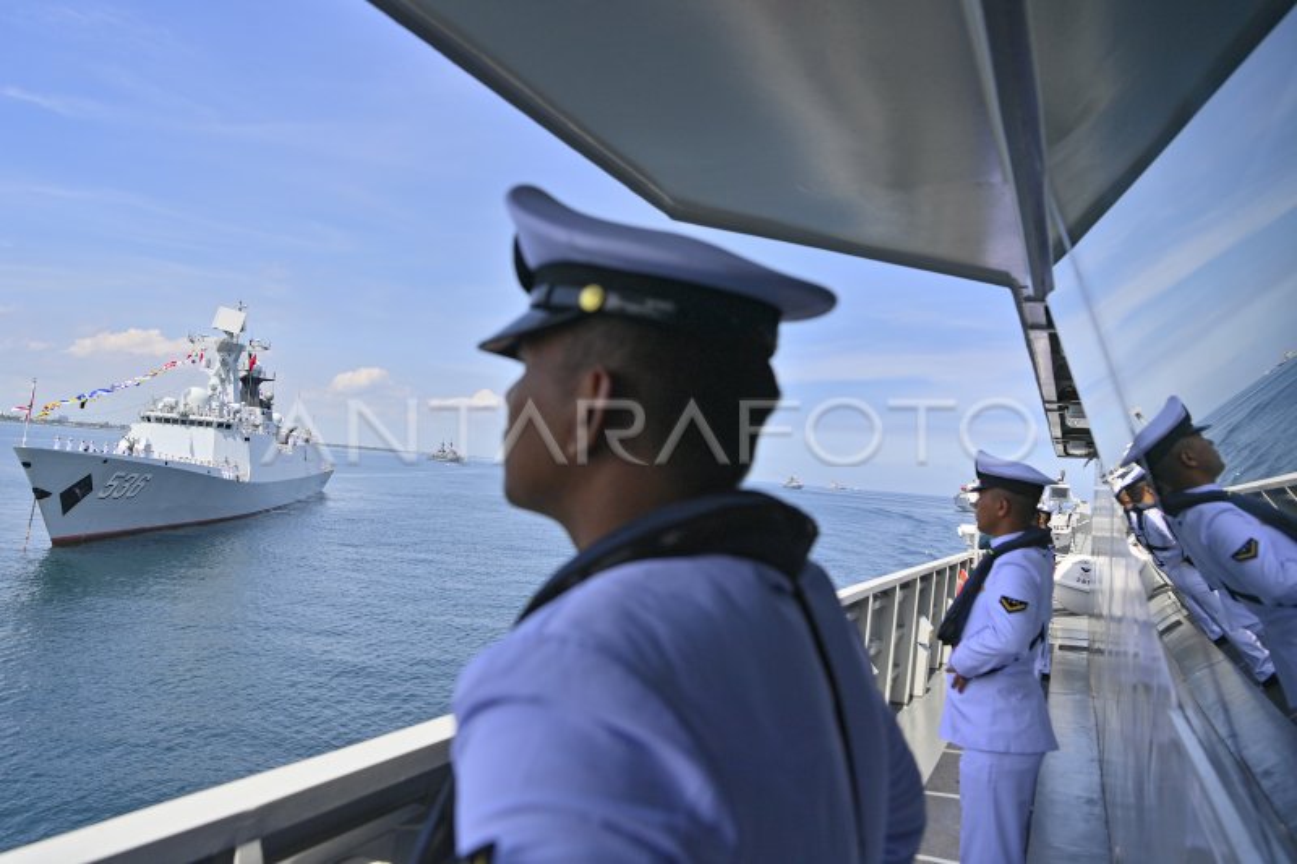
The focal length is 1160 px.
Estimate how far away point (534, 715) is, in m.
0.91
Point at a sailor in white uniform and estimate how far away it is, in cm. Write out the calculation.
Position in the image: (667, 587)
Edge pixels: (608, 222), (706, 859)
Apparent size = sqrt((706 - 608)**2 + (859 - 222)**2) = 644 px
Physical size ~ 55.7 cm
Depth = focal length * physical size / apparent size = 1160 * 55.7 / 644 = 100.3 cm
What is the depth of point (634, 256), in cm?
105.7
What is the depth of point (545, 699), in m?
0.91
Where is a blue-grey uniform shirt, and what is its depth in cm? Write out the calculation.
Position in the image: (681, 727)
Edge pixels: (458, 720), (902, 739)
Apparent size = sqrt((902 - 458)**2 + (739 - 720)**2) = 444 px
Physical size ~ 35.8 cm
Depth = focal length * physical size / apparent size = 1160 * 35.8 / 444 = 93.5 cm
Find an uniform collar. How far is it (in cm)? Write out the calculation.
Position in the image: (694, 537)
Edge pixels: (529, 602), (808, 517)
Apparent size = sqrt((808 - 529)**2 + (602 - 517)**2) = 292 px
Physical size ~ 25.5 cm
Depth = focal length * physical size / apparent size = 1160 * 25.5 / 292 = 101.3 cm
